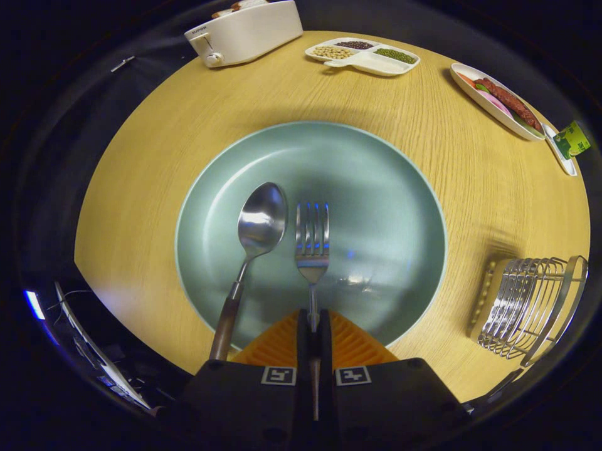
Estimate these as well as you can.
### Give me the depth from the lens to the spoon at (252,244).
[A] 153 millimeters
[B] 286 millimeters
A

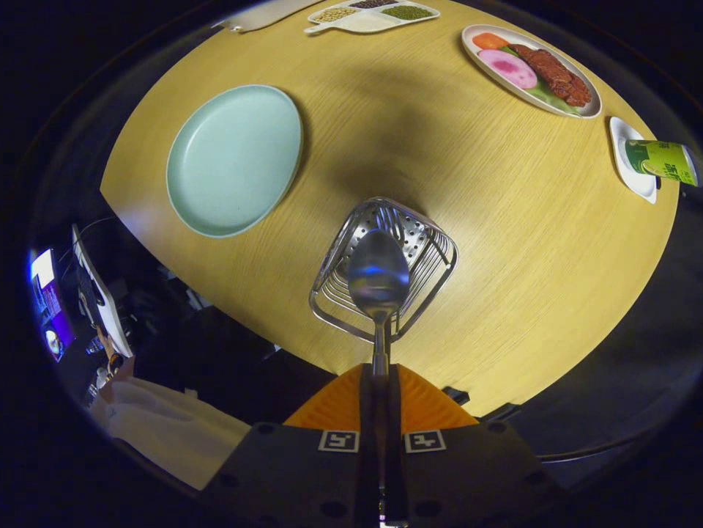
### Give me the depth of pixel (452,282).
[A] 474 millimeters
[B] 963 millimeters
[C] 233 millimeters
C

